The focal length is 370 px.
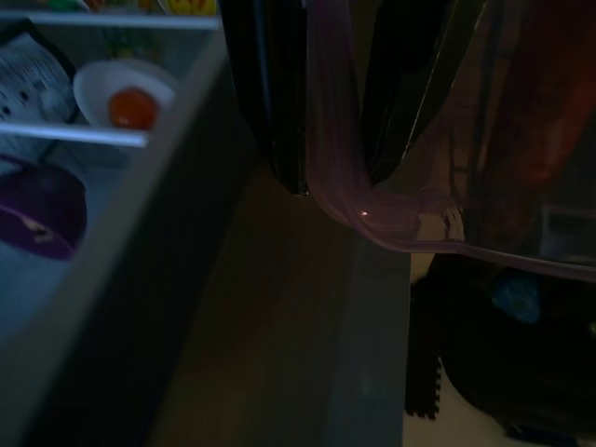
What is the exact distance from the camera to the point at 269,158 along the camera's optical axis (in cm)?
8.6

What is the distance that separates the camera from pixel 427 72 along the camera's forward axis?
0.066m

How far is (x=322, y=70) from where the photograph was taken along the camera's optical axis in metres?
0.081

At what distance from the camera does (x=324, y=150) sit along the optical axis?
90 mm

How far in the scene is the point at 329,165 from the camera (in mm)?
92

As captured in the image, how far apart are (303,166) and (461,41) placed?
4.1 cm

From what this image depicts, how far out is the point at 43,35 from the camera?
37.2cm

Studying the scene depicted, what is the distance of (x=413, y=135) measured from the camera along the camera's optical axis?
8.1cm

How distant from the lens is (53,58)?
37.8 cm

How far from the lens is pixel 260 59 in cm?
6.5

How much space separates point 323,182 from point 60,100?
0.420 metres

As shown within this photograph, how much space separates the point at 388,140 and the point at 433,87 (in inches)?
0.62

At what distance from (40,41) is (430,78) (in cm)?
44.7

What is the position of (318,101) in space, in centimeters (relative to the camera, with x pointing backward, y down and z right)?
(-8.5, -3.0, 0.4)

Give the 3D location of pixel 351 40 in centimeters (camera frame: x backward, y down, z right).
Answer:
(-8.0, -4.1, 1.1)

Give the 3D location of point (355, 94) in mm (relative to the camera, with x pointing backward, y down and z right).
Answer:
(-86, -32, 13)
